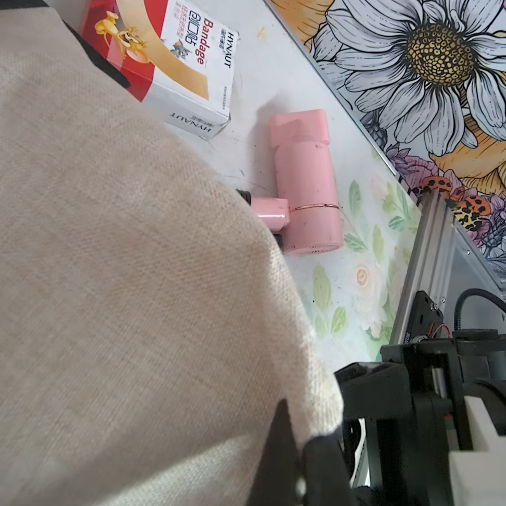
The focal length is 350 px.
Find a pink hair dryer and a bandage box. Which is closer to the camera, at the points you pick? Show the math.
Pink hair dryer: pixel (302, 217), depth ≈ 36.8 cm
Bandage box: pixel (156, 37), depth ≈ 31.6 cm
Comparison: 31.6 < 36.8
Closer: bandage box
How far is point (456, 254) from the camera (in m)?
0.679
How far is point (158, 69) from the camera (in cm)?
31.0
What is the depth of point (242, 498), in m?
0.114
